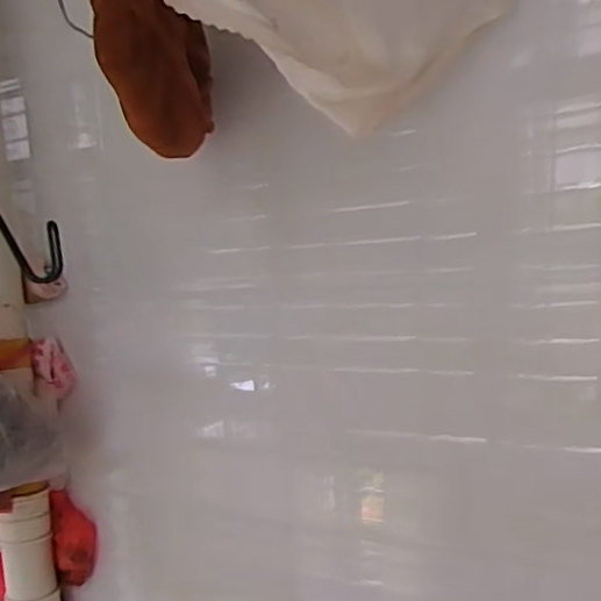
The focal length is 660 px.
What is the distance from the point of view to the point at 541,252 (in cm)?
225.5

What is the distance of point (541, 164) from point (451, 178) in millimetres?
320

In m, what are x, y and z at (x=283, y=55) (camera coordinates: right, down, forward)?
(-0.012, -0.179, 0.529)

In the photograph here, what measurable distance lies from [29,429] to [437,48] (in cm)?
64.4

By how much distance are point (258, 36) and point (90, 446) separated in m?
0.753

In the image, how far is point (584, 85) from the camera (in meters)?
1.925

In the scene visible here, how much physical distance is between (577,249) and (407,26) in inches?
70.48

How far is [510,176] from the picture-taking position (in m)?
2.147

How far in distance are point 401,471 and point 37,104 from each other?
178.4 centimetres

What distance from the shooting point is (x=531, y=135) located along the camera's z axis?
2.033 metres

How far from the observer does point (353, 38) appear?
0.568 meters

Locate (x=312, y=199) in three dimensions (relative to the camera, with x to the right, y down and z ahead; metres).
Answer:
(0.047, -0.353, 2.501)

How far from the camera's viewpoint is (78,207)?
3.624 ft

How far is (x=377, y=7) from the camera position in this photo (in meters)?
0.569

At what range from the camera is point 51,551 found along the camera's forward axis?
3.312ft

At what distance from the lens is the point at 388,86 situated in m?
0.587

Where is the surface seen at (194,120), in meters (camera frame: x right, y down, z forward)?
(-0.099, -0.164, 0.657)
